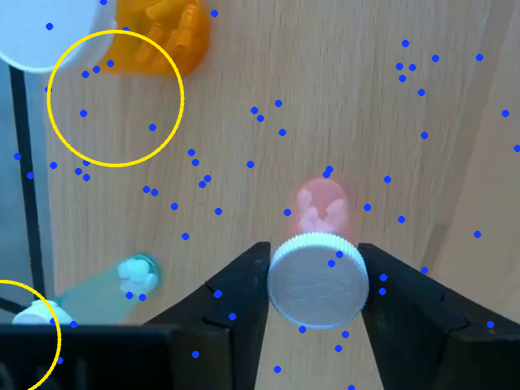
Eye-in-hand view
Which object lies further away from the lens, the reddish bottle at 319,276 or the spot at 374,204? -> the spot at 374,204
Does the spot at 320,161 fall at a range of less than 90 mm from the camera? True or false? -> false
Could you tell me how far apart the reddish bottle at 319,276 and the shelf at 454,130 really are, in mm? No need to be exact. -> around 92 mm
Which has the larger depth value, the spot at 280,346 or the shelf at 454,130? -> the spot at 280,346
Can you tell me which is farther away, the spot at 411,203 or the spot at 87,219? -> the spot at 87,219
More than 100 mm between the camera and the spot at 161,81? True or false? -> true
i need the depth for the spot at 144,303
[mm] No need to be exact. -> around 206 mm
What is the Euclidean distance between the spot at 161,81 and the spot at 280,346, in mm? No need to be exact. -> around 146 mm
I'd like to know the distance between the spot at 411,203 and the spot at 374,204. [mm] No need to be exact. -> around 15 mm
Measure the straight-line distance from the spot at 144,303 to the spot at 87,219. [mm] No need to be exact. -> around 59 mm
